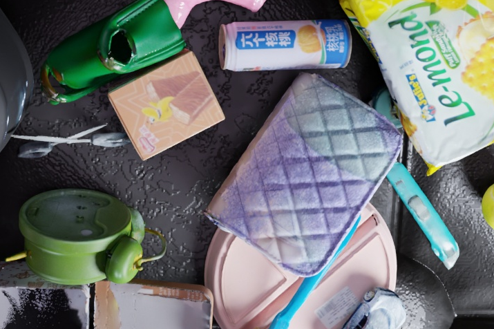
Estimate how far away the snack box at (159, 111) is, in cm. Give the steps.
Edge pixels: (123, 128), (209, 83)
Real size: about 10.2 cm
Size in the image = sqrt((209 - 123)^2 + (128 - 83)^2) = 97 px
Focal length: about 630 px
Distance from the camera = focal length * real size / size in the image = 630 * 10.2 / 97 = 66.2 cm
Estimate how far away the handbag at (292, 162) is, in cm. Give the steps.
Edge pixels: (359, 100), (257, 249)
Real size: about 19.3 cm
Size in the image = sqrt((359 - 257)^2 + (249 - 100)^2) = 181 px
Distance from the camera = focal length * real size / size in the image = 630 * 19.3 / 181 = 67.2 cm
